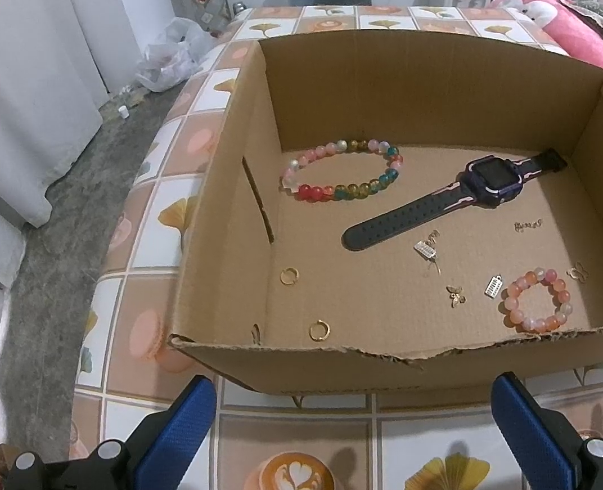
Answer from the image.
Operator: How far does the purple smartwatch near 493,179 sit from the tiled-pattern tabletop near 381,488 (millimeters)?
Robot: roughly 240 mm
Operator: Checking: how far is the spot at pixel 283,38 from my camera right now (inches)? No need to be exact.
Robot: roughly 9 in
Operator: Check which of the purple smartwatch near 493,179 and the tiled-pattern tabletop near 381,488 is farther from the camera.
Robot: the purple smartwatch
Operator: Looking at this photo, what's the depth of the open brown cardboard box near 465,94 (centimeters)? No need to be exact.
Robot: roughly 24 cm
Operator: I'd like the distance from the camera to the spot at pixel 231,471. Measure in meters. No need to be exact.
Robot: roughly 0.17 m
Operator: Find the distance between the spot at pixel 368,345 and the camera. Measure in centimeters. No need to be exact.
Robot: roughly 20 cm
